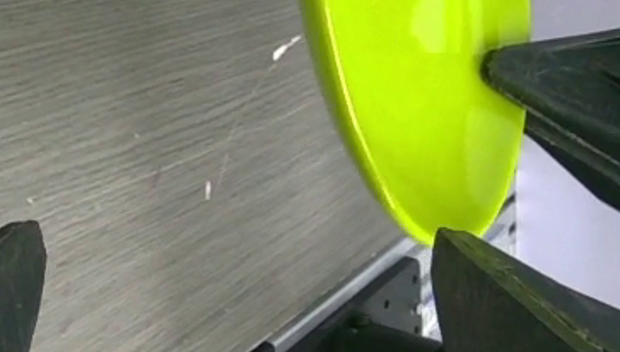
<question>Find the distance between the point at 298,135 and the camera. Report lengths in cm. Format: JSON</question>
<answer>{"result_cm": 40.5}</answer>
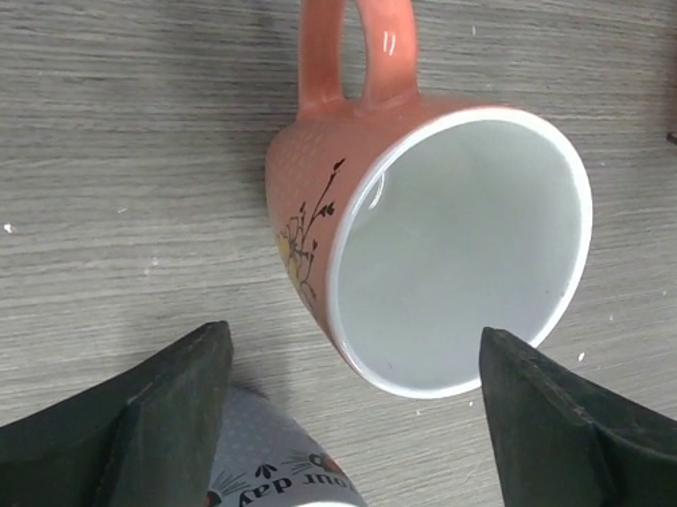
<question>Find the distance between the point at 228,187 and the camera. Report lengths in cm. Format: JSON</question>
<answer>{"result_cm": 22.4}</answer>
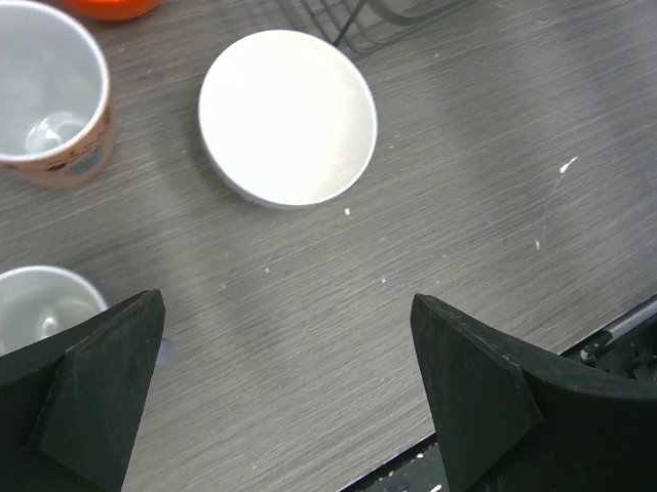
<question>Find the distance between the point at 208,415 and the camera. Report lengths in cm. Format: JSON</question>
<answer>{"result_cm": 30.4}</answer>
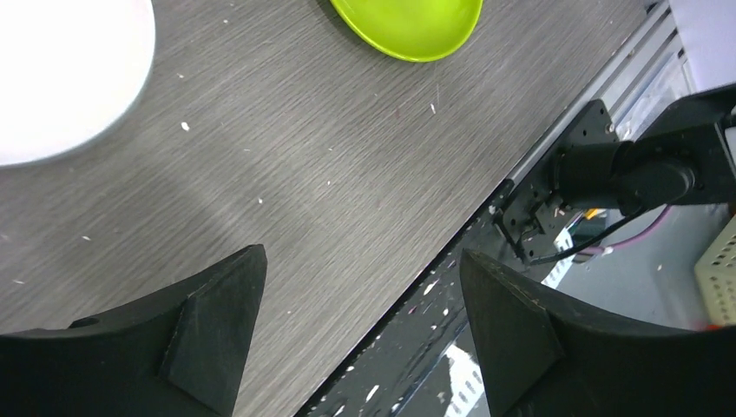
<question>Find the distance between the point at 707,22 and the camera. Report lengths in cm. Format: JSON</question>
<answer>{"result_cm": 47.2}</answer>
